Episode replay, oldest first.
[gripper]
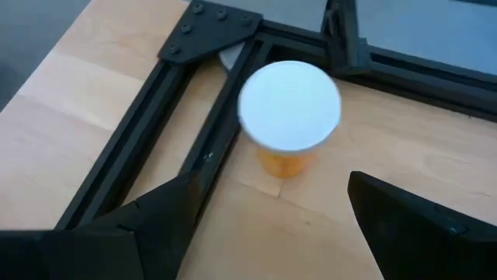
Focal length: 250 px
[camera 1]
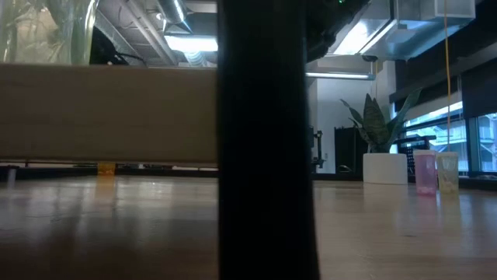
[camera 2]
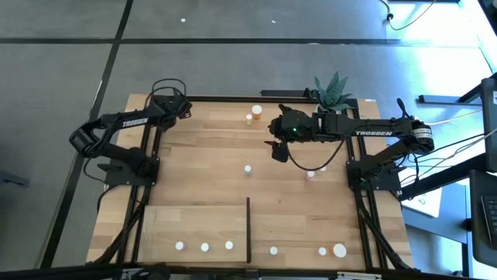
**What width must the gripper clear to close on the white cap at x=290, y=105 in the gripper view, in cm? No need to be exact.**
5

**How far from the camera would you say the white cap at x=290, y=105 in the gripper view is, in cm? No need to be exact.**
11

